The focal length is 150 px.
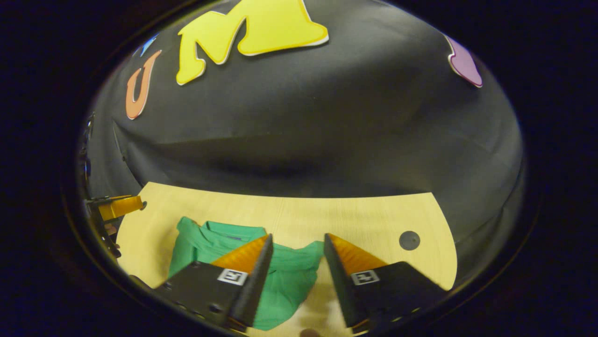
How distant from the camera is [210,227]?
28.4 centimetres

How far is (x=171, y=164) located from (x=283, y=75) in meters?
0.497

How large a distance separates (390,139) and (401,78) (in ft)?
0.462

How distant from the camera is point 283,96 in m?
0.223

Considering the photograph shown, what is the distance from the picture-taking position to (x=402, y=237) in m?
0.237

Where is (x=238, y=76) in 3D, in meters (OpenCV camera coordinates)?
(-0.111, -0.193, 0.198)

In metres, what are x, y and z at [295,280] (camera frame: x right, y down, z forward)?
(-0.009, 0.208, 0.193)

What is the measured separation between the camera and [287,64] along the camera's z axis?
17.9 centimetres

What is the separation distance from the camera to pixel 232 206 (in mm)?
347

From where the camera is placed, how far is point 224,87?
0.213m

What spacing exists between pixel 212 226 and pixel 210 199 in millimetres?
111

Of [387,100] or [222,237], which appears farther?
[222,237]

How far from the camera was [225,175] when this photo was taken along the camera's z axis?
383 mm

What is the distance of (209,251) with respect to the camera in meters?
0.226

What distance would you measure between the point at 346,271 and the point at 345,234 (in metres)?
0.221

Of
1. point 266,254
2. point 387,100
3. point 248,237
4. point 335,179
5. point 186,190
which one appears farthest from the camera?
point 186,190

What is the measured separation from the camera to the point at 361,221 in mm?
291

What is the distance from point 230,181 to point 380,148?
15.55 inches

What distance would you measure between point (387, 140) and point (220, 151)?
370 mm

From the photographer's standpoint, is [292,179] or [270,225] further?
[292,179]

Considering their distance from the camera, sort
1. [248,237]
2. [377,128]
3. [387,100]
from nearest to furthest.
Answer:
[387,100] → [377,128] → [248,237]

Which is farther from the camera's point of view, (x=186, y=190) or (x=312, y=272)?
(x=186, y=190)

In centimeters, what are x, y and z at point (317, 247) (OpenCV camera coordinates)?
(3.3, 15.8, 24.6)
